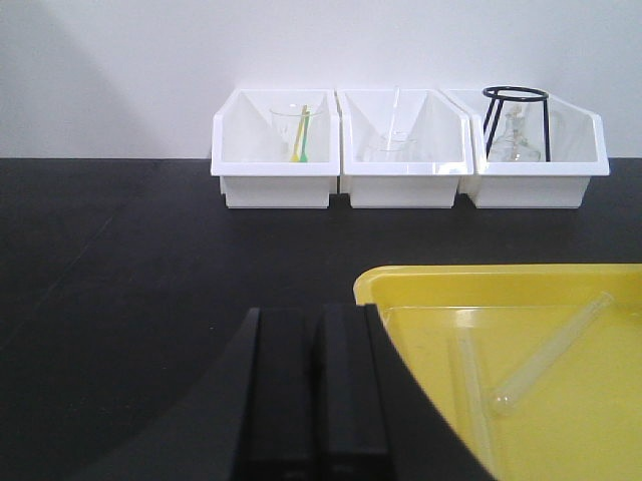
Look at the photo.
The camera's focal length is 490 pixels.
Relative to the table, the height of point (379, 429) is 18.7cm.
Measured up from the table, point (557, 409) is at 0.0cm.
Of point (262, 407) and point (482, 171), point (262, 407) is higher.
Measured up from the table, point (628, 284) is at 2.2cm.
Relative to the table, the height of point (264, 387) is 18.3cm.
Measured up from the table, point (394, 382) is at 18.5cm.
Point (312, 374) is 18.2cm above the table.
